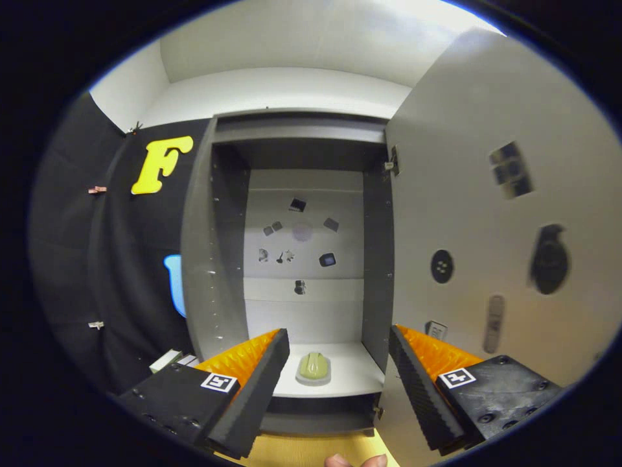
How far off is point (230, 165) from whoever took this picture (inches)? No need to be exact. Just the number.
18
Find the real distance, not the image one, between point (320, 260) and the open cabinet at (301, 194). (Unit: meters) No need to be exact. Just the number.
0.23
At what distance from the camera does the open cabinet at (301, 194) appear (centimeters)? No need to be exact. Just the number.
63
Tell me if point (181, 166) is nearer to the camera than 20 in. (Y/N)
N.
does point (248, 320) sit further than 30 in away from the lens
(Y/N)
N.
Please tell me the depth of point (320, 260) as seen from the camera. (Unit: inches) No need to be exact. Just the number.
23
